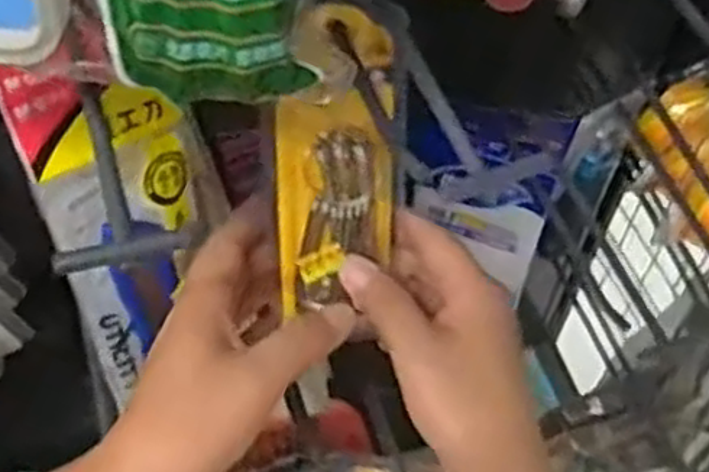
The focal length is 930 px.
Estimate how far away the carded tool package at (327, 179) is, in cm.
41.3
